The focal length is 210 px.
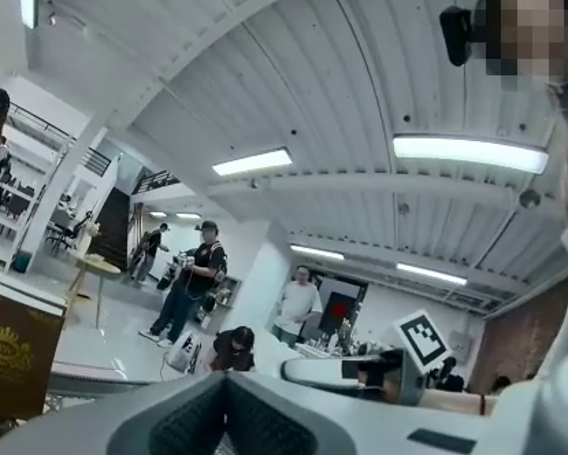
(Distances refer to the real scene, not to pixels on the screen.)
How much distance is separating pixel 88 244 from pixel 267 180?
258.3 centimetres

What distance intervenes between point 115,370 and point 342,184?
3098 millimetres

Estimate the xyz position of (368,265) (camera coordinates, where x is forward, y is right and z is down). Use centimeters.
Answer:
(454.6, 187.5, 76.5)

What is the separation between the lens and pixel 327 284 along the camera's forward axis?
6.103m

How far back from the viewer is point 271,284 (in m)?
4.659

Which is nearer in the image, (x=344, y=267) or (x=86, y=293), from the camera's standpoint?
(x=86, y=293)

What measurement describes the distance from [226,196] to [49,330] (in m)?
4.418

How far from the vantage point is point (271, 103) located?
211.4cm

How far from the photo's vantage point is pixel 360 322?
4.949m

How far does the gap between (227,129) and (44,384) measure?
9.677 feet

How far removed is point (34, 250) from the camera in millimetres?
1547

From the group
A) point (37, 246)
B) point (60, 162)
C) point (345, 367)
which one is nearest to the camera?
point (345, 367)

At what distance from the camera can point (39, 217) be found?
1.622 metres

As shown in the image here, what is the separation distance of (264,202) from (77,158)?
3330mm

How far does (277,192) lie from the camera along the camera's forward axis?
367.0 centimetres

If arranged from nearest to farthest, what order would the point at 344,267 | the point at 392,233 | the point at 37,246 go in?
the point at 37,246 < the point at 392,233 < the point at 344,267

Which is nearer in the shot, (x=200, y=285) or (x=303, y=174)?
(x=200, y=285)

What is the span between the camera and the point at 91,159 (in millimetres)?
5565

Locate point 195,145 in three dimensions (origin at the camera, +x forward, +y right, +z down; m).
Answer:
(3.058, -1.334, -1.351)

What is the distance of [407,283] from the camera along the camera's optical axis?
15.417ft

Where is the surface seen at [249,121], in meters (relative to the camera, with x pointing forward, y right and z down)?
(2.402, -0.351, -1.275)

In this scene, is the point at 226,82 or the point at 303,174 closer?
the point at 226,82

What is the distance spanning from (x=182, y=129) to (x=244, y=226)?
2.518 meters
